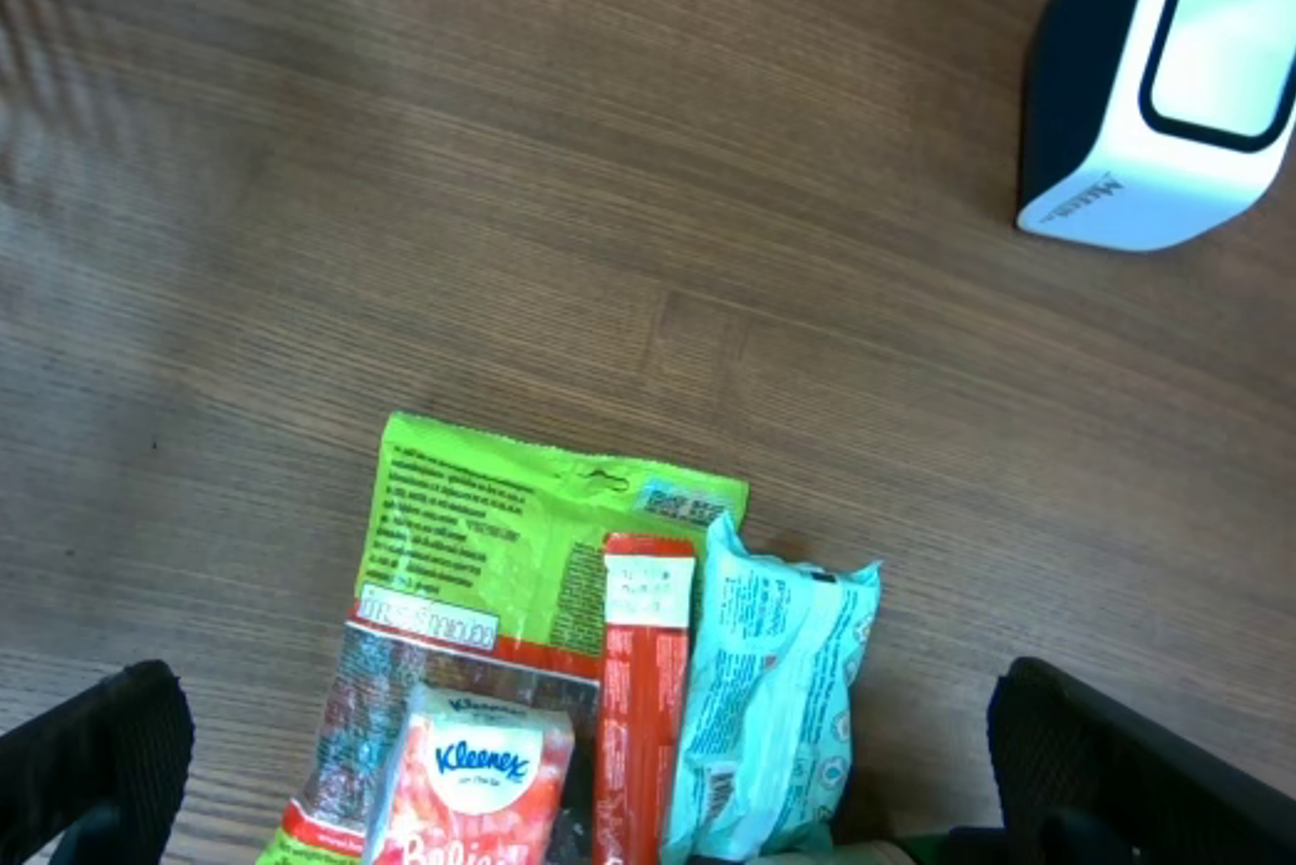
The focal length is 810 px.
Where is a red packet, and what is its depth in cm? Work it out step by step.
Position in the image: (650, 563)
Edges: (604, 698), (683, 702)
Size in pixels = √((683 - 604)² + (702 - 698)²) = 79 px
True size ≈ 2.8 cm
Distance = focal length × true size / size in pixels = 810 × 2.8 / 79 = 28.7 cm
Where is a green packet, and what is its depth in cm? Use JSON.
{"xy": [474, 618], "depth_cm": 27.8}
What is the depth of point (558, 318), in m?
0.319
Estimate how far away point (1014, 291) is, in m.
0.369
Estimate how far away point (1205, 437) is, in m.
0.386
